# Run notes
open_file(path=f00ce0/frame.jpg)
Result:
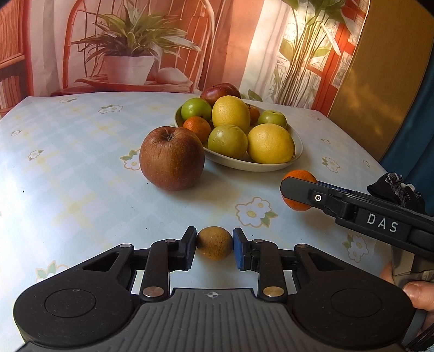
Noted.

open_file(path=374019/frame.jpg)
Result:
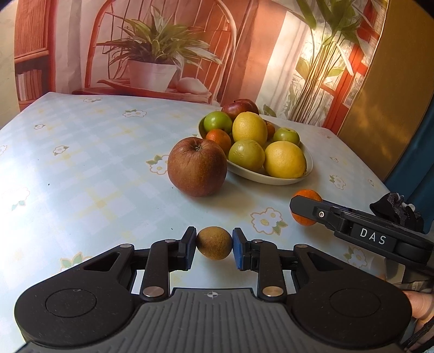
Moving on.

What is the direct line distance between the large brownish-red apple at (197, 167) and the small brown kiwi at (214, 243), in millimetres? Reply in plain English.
The large brownish-red apple at (197, 167) and the small brown kiwi at (214, 243) sit about 85 mm from each other.
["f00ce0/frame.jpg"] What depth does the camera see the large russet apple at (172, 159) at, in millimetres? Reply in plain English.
From the lens, the large russet apple at (172, 159) is about 173 mm away.
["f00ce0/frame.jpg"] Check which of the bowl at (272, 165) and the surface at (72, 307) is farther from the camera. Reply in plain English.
Between the bowl at (272, 165) and the surface at (72, 307), the one lying at greater depth is the bowl at (272, 165).
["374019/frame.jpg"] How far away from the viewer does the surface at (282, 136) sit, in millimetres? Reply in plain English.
The surface at (282, 136) is at a depth of 325 mm.
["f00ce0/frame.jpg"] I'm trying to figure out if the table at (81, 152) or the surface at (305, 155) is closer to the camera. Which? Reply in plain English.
The table at (81, 152) and the surface at (305, 155) differ in depth, and the closer of them is the table at (81, 152).
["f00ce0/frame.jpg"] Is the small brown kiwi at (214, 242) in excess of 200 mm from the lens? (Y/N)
N
